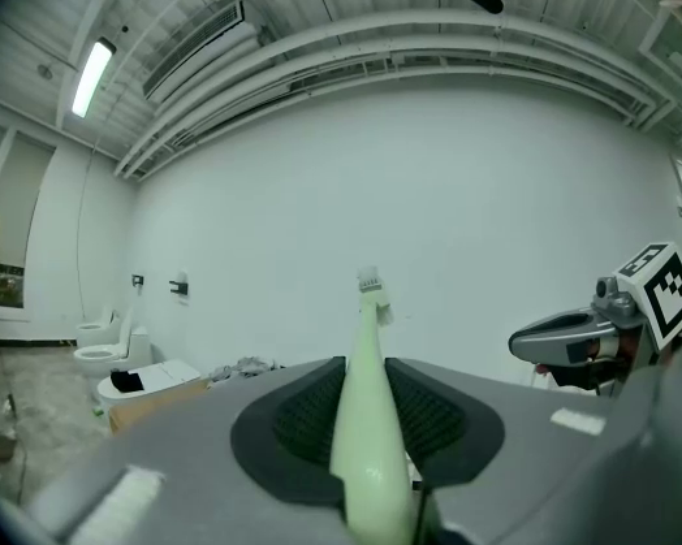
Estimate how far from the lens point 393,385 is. 9.9 cm
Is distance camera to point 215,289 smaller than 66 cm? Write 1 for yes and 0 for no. 0
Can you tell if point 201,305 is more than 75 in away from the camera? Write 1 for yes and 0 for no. 0
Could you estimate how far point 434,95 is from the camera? 91.2 cm
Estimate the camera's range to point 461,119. 84.6 cm
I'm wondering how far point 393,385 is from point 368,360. 2.0 cm
